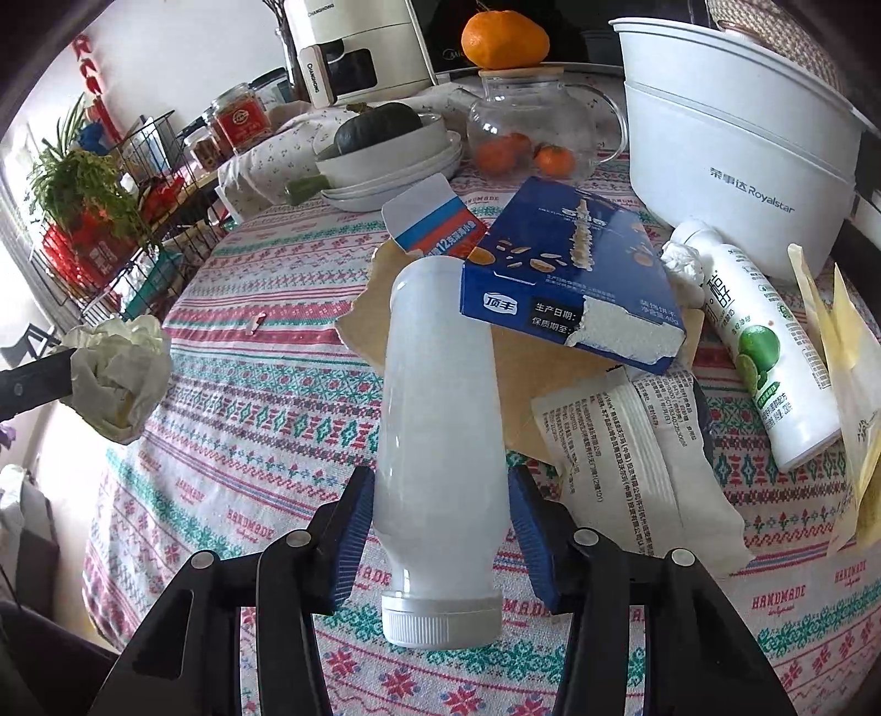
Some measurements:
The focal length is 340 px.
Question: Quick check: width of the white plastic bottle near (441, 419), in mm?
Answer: ~44 mm

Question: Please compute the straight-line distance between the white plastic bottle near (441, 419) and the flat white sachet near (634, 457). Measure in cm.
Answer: ~7.1 cm

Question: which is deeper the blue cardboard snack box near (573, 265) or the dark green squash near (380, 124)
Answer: The dark green squash

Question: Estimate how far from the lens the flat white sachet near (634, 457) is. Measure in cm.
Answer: ~10.6 cm

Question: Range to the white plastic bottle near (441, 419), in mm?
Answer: ~114 mm

